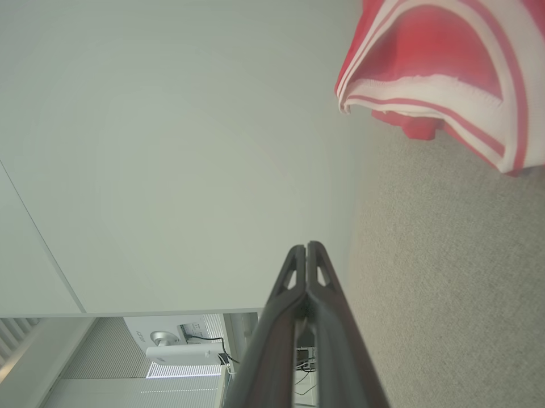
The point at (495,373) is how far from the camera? About 15.1 cm from the camera.
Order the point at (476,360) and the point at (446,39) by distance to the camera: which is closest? Going with the point at (446,39).
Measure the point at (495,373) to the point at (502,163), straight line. I'd say 13.2 cm.
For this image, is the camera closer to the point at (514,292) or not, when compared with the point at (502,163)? no
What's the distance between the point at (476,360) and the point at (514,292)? It's about 6.4 cm.
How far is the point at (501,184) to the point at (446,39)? Around 8.3 cm.
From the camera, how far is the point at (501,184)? Estimated at 14.0 cm.
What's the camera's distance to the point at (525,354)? It's about 12.9 cm away.
